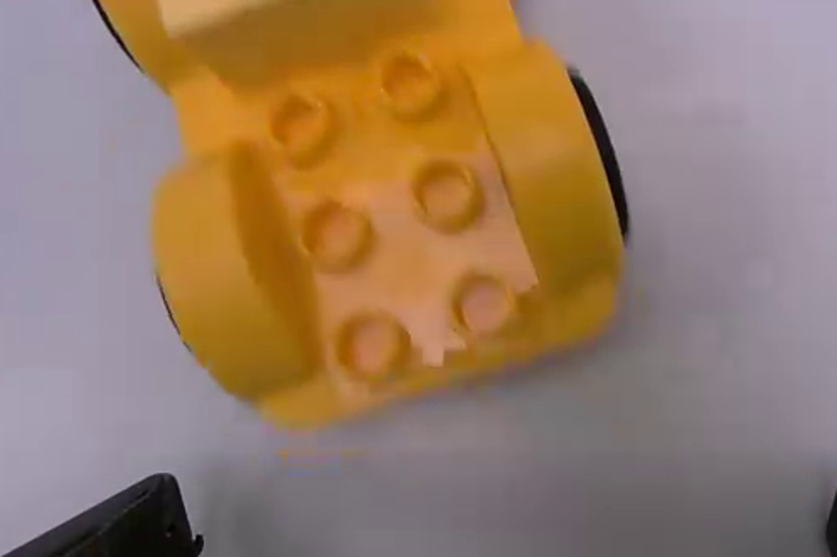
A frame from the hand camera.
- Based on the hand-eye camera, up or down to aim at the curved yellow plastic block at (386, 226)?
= up
